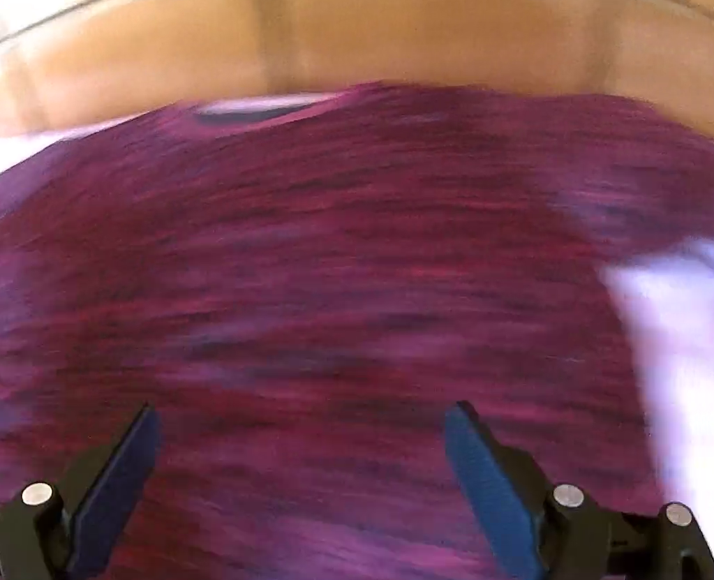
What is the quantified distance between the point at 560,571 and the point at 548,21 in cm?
61.0

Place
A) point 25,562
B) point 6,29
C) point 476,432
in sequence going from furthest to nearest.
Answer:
point 6,29, point 476,432, point 25,562

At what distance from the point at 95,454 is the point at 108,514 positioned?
1.4cm

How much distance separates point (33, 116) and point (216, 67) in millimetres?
327

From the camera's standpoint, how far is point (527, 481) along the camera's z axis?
79mm

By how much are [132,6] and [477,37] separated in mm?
456

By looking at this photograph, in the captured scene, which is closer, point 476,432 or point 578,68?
point 476,432

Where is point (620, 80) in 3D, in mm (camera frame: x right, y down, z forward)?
(398, -302, 496)

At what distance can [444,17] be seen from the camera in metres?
0.470

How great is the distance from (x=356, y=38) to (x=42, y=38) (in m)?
0.452

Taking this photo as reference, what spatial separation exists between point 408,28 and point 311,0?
5.05 inches

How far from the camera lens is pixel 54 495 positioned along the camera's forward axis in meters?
0.060

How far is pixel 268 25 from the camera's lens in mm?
484

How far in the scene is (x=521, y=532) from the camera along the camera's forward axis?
0.226ft

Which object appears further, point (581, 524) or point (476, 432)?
point (476, 432)

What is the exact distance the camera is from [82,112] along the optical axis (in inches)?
20.93

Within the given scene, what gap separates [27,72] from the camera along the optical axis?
0.456 metres

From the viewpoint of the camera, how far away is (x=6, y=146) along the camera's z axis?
0.495m

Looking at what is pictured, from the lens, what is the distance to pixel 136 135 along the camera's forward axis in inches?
14.55

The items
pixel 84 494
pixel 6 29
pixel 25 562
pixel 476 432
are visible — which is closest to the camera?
pixel 25 562

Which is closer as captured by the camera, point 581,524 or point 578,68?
point 581,524

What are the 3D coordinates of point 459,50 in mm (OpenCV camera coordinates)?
(145, -315, 503)

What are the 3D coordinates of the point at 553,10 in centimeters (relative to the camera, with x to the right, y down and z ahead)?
(27.2, -36.2, 44.1)
